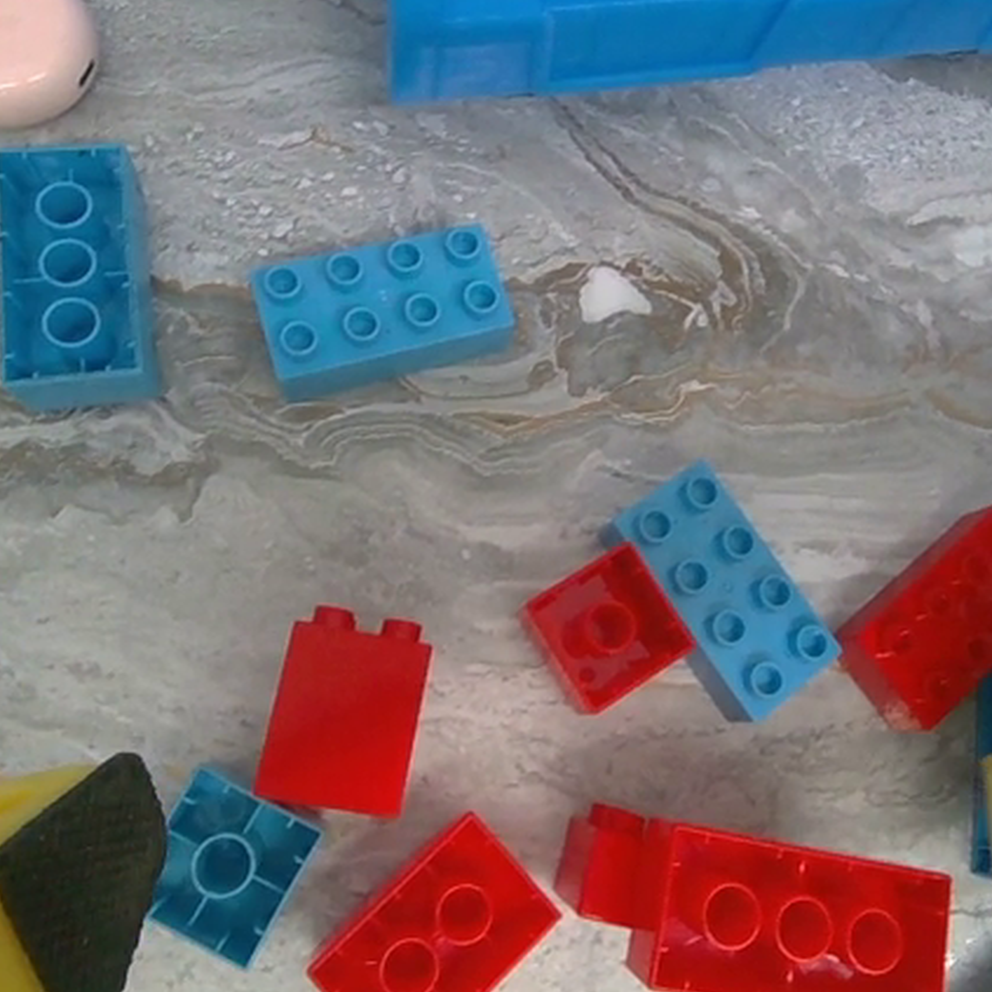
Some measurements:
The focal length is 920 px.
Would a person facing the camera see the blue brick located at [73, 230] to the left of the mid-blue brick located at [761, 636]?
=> No.
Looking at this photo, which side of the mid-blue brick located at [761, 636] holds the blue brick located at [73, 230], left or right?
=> Left.
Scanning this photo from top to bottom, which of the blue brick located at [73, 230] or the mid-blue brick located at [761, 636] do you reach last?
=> The mid-blue brick.
